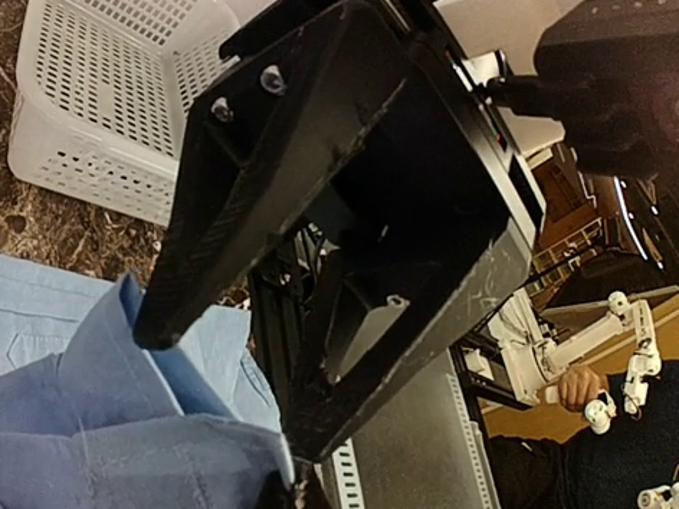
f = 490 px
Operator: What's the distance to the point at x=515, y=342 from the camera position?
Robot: 108.8 centimeters.
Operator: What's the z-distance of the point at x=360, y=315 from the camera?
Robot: 15.3 centimeters.
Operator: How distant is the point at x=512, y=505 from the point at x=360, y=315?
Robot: 98.7 centimeters.
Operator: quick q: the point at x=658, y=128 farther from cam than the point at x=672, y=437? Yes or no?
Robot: No.
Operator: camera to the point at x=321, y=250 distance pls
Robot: 61.3 centimeters.
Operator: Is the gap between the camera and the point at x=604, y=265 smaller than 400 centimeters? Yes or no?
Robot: Yes.
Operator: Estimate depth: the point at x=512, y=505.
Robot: 91.4 centimeters.
